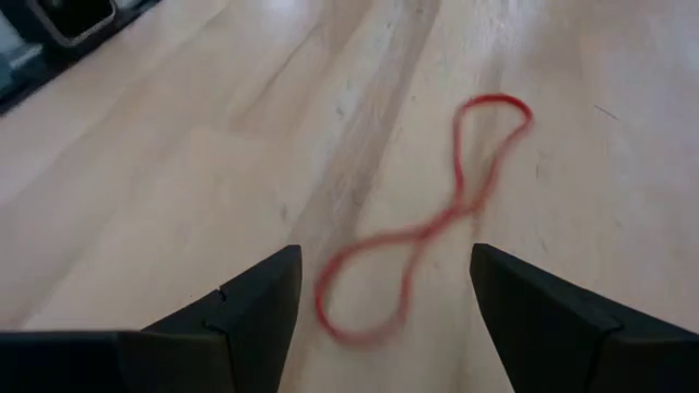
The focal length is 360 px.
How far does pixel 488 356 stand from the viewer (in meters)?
0.117

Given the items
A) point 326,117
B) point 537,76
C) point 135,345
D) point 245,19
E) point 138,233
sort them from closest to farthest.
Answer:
1. point 135,345
2. point 138,233
3. point 326,117
4. point 537,76
5. point 245,19

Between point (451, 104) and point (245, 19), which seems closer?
point (451, 104)

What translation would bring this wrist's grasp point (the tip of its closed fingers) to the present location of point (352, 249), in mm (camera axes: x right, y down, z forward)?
(-11, 0, 28)

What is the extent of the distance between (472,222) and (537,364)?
7.5cm

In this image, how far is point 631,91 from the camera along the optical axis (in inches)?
7.85

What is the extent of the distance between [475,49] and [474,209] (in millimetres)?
122

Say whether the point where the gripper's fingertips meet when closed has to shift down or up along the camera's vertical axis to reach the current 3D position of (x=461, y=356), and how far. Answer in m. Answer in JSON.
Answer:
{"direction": "down", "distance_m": 0.032}

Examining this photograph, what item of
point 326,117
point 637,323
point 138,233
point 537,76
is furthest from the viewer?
point 537,76

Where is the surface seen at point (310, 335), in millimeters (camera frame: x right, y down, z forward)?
(-14, 45, 120)

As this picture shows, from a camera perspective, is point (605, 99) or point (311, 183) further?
point (605, 99)

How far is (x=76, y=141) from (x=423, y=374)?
183mm

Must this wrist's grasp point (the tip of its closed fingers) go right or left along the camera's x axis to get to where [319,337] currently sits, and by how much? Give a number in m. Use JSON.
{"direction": "left", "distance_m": 0.022}

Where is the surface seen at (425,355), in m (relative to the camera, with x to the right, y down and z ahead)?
(0.024, 0.051, 0.117)

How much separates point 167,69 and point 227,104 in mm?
50

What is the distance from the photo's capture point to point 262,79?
0.197 m

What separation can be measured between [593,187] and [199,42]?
0.229 meters

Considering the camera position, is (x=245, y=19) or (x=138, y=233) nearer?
(x=138, y=233)

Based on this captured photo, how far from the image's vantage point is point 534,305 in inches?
2.98

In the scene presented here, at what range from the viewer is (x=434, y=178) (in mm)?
158

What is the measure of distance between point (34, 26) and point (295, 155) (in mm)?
156

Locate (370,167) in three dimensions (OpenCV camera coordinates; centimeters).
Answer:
(0.8, -1.5, 16.1)

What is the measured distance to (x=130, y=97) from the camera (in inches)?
7.32

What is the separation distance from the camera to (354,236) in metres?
0.141

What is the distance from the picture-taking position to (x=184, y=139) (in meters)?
0.169

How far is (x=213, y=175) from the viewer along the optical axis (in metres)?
0.157

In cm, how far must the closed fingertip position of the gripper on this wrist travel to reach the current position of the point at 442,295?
3.2
